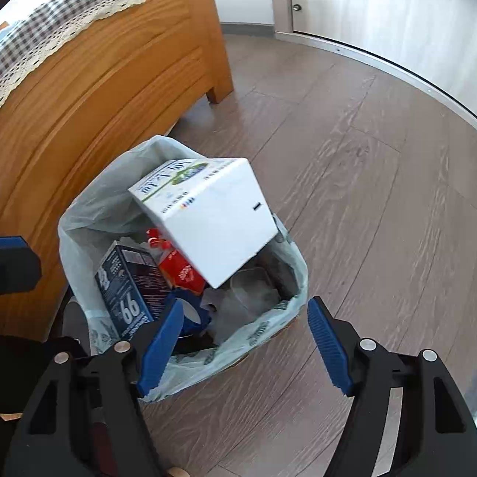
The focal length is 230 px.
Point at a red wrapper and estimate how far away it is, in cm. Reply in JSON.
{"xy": [181, 274], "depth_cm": 24.3}
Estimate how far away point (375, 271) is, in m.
0.352
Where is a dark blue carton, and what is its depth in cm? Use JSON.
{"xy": [126, 285], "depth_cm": 21.0}
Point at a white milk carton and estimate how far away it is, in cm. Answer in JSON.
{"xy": [211, 226], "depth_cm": 15.0}
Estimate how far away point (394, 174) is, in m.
0.398
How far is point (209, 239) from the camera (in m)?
0.152
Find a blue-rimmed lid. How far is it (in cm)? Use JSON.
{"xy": [192, 315], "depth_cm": 22.3}
